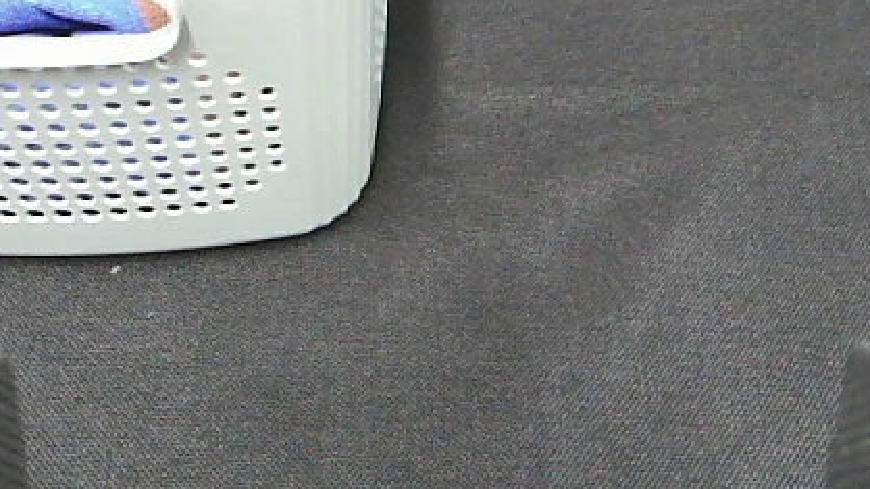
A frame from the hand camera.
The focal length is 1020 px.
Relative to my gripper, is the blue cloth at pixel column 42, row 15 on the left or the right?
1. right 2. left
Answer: 2
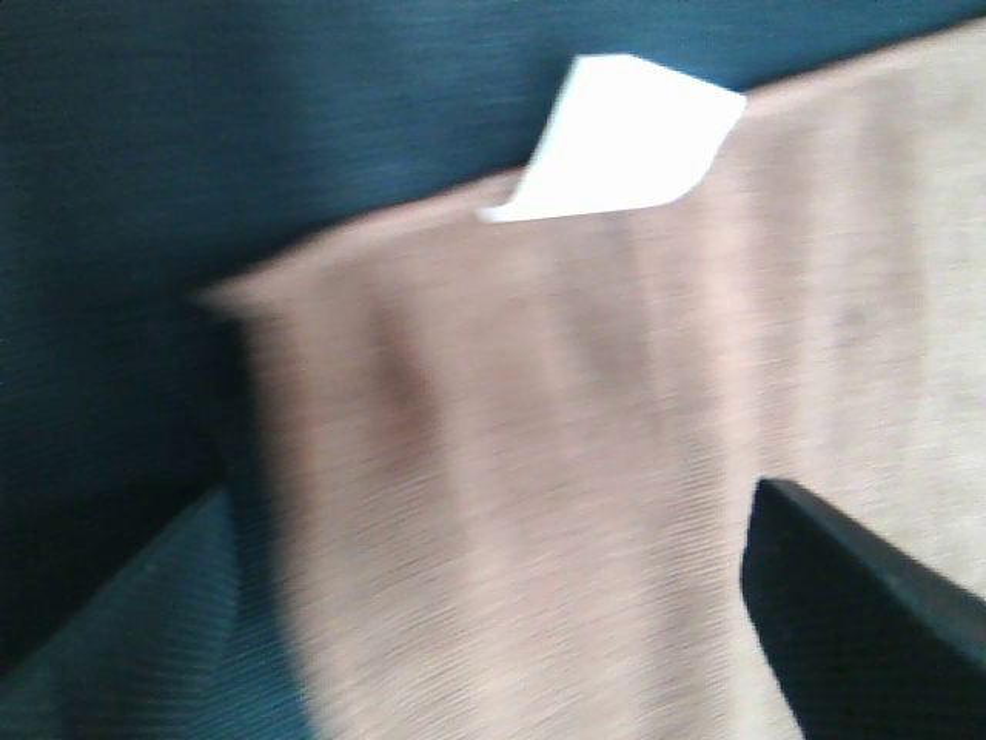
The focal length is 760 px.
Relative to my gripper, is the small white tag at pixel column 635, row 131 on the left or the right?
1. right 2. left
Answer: 1
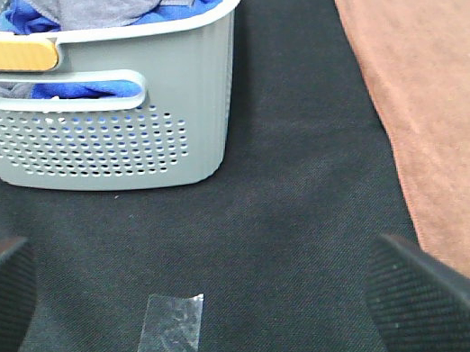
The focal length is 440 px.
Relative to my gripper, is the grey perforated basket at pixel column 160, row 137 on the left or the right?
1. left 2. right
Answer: 1
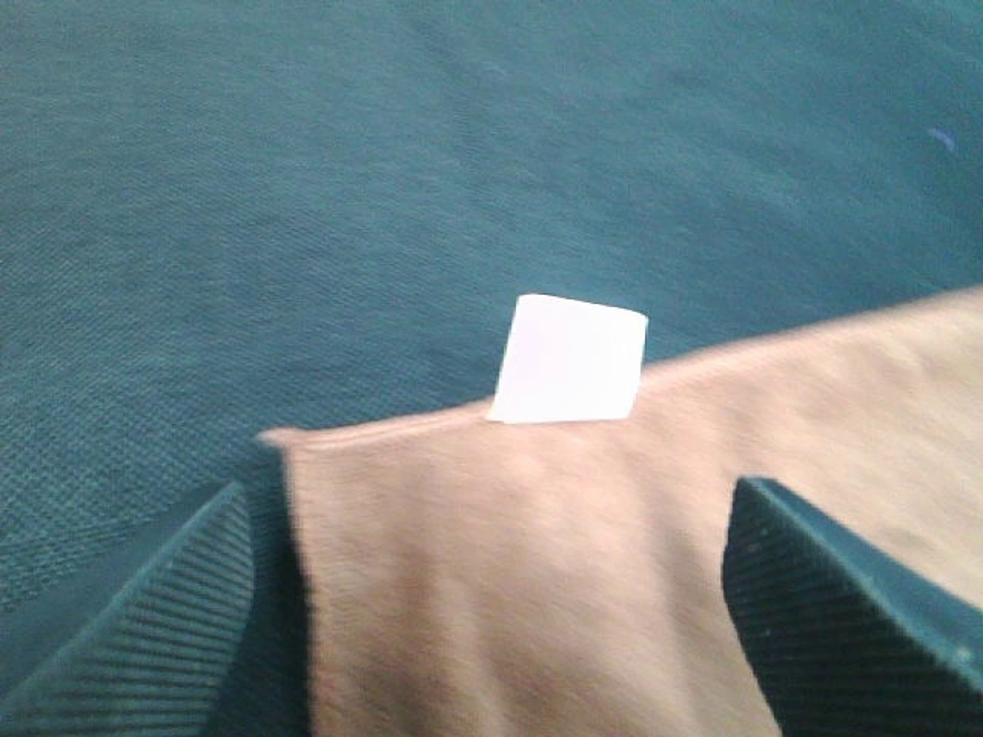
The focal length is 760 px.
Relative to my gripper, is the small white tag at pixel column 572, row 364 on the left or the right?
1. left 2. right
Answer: 2
